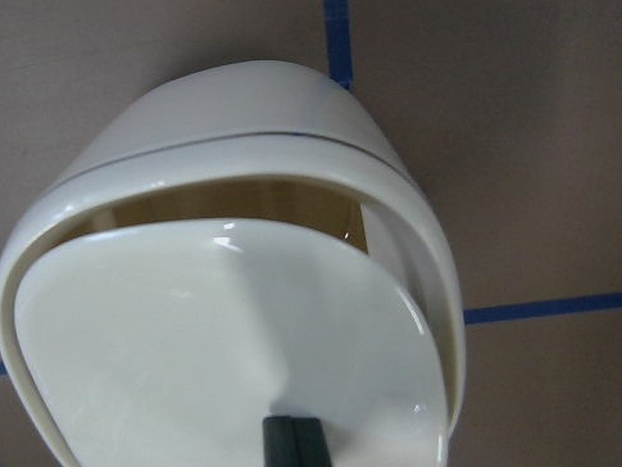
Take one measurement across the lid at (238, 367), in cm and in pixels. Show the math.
Actual size ≈ 10.9 cm
Edge pixels: (29, 369), (439, 366)
Size in pixels = √((439 − 29)² + (369 − 366)²) = 410 px
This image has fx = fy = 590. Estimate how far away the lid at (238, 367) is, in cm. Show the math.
Depth = focal length × actual size ÷ size in pixels = 590 × 10.9 ÷ 410 = 15.7 cm
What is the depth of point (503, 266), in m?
0.30
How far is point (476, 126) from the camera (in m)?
0.27
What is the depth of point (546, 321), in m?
0.32
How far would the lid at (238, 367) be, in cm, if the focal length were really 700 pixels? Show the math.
Depth = focal length × actual size ÷ size in pixels = 700 × 10.9 ÷ 410 = 18.6 cm
